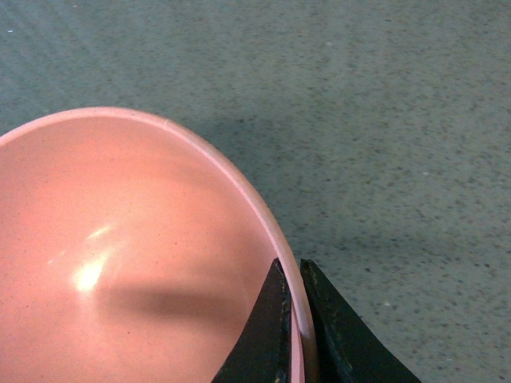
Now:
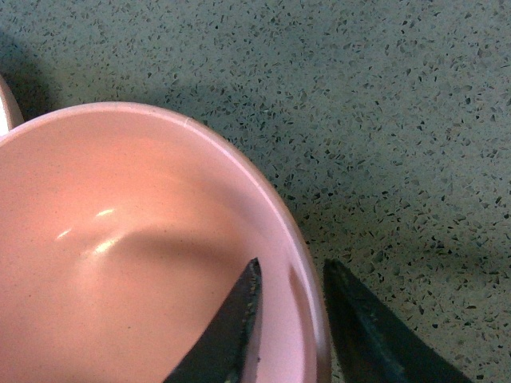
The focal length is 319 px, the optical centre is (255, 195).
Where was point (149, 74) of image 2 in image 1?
hidden
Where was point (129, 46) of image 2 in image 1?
hidden
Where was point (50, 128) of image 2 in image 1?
moved
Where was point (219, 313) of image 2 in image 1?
on the gripper
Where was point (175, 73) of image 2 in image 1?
hidden
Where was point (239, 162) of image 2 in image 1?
moved
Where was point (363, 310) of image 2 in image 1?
on the gripper
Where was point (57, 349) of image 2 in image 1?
out of view
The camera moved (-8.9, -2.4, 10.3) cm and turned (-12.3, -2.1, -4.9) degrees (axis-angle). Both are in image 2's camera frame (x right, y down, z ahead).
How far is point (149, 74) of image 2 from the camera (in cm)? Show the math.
Same point in image 1: hidden, so can't triangulate
Depth by eye: about 16.6 cm
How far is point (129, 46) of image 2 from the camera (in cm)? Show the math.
Same point in image 1: hidden, so can't triangulate
Depth by eye: about 17.2 cm
